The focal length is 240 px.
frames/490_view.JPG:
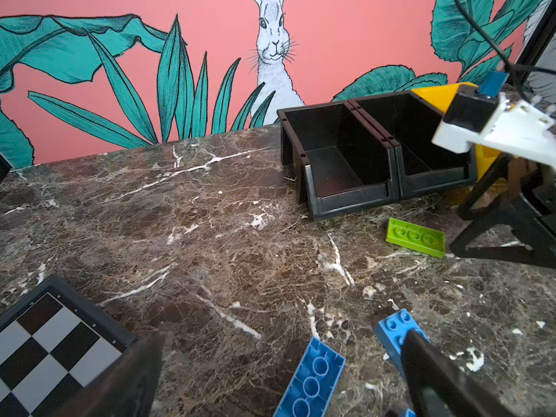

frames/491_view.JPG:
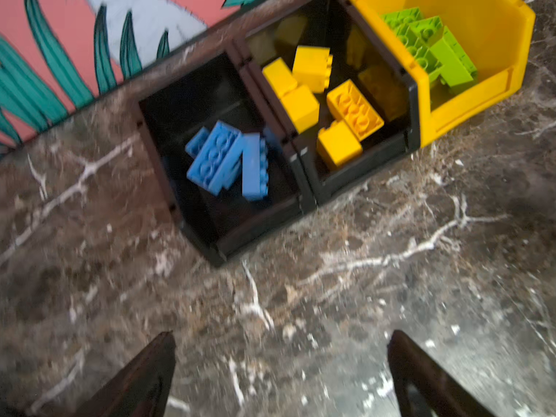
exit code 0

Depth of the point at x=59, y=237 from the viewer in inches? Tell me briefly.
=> Roughly 12.2 in.
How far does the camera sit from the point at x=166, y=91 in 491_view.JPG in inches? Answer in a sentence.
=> It's 9.8 in away.
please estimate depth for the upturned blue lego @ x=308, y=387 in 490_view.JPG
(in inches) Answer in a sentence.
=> It's roughly 7.9 in from the lens.
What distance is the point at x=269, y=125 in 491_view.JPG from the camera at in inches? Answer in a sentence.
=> It's 8.6 in away.
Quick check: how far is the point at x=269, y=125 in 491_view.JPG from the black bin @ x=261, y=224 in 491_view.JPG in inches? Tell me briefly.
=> Estimated: 3.4 in.
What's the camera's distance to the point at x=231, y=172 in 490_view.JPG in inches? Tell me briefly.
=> Depth: 16.3 in.
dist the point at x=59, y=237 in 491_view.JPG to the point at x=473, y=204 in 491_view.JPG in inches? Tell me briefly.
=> Somewhere around 19.3 in.
